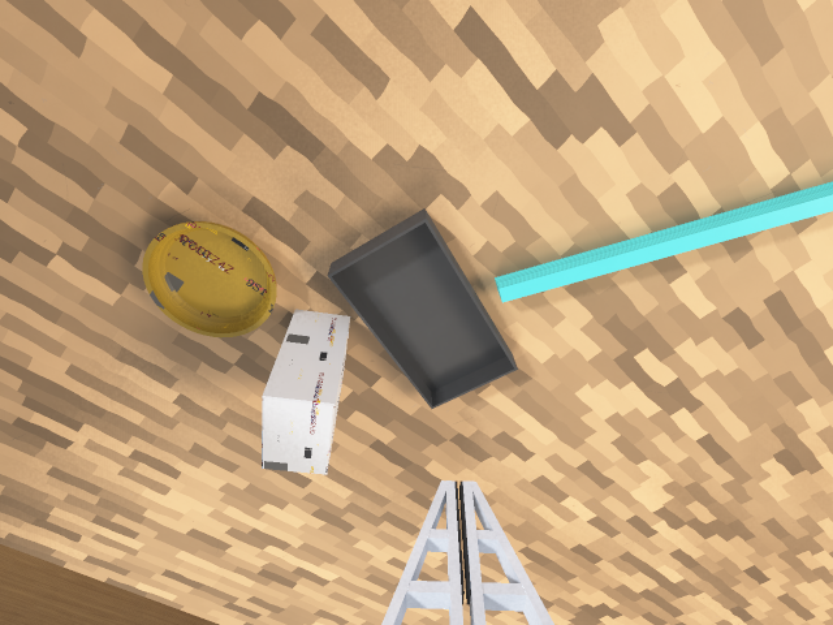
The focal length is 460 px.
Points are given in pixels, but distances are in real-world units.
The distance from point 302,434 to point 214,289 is 10 cm.
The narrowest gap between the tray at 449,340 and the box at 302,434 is 1 cm.
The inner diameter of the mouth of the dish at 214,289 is 7 cm.
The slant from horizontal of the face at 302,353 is 90°.
